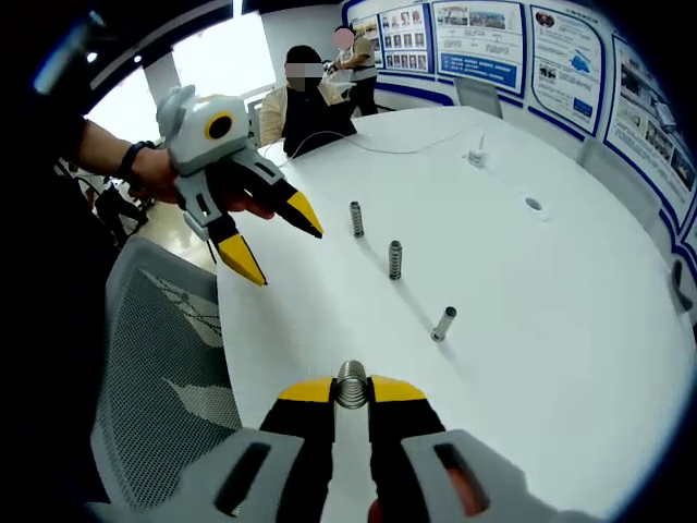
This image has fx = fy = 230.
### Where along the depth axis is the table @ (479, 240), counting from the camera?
307mm

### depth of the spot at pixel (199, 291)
304mm

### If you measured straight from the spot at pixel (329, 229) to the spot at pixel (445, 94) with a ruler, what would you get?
2818mm

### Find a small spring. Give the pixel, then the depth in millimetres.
(351, 382), 107mm

